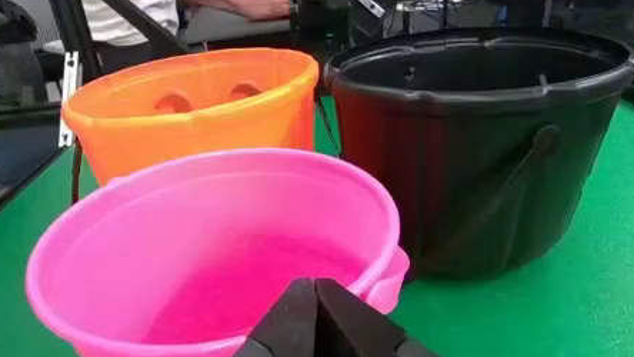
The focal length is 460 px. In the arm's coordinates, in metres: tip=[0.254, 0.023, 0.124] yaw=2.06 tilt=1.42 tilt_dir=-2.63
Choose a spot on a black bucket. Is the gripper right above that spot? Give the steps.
Black bucket: at (474, 107)
Going straight down, the gripper lands: below the picture
Error right in the picture ≈ 0.087 m
Error up in the picture ≈ 0.138 m
Picture right, in the arm's axes = (cos(yaw), sin(yaw)) = (cos(2.06), sin(2.06)) = (-0.470, 0.883)
Picture up, in the arm's axes = (-sin(yaw), cos(yaw)) = (-0.883, -0.470)
Move = error right × picture right + error up × picture up = 0.087 × (-0.470, 0.883) + 0.138 × (-0.883, -0.470) = (-0.163, 0.012) m
Goal = tip + move = (0.254, 0.023) + (-0.163, 0.012) = (0.091, 0.035) m
Length of the move = √((-0.163)² + 0.012²) = 0.163 m
Lined up (within 0.02 m)? 0.163 ≥ 0.02, so no
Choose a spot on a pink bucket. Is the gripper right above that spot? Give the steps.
Pink bucket: at (167, 262)
Going straight down, the gripper lands: below the picture
Error right in the picture ≈ -0.079 m
Error up in the picture ≈ 0.128 m
Picture right, in the arm's axes = (cos(yaw), sin(yaw)) = (cos(2.06), sin(2.06)) = (-0.470, 0.883)
Picture up, in the arm's axes = (-sin(yaw), cos(yaw)) = (-0.883, -0.470)
Move = error right × picture right + error up × picture up = -0.079 × (-0.470, 0.883) + 0.128 × (-0.883, -0.470) = (-0.076, -0.130) m
Goal = tip + move = (0.254, 0.023) + (-0.076, -0.130) = (0.178, -0.107) m
Length of the move = √((-0.076)² + (-0.130)²) = 0.151 m
Lined up (within 0.02 m)? 0.151 ≥ 0.02, so no
